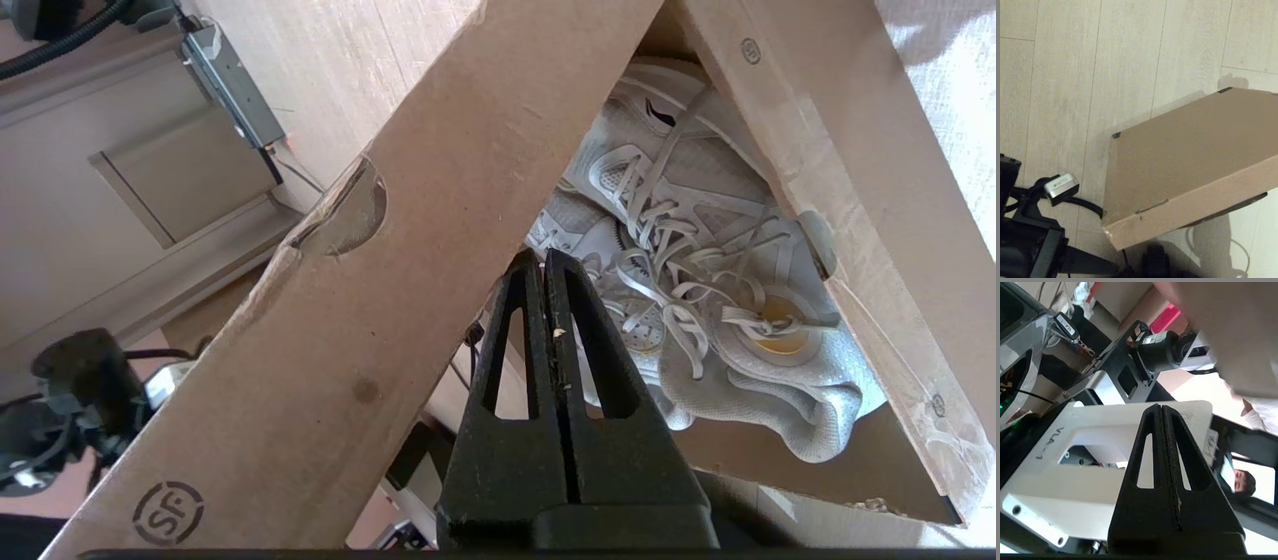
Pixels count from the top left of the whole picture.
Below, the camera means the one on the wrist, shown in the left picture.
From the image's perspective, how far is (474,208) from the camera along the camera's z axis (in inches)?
4.35

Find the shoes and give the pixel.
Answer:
(701, 311)

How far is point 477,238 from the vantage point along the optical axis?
0.361ft

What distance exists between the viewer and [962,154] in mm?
234

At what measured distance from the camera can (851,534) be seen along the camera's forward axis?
0.46m

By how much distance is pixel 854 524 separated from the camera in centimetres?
45.4

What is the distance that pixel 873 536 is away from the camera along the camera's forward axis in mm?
445

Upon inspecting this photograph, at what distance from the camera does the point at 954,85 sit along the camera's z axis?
22.2 centimetres
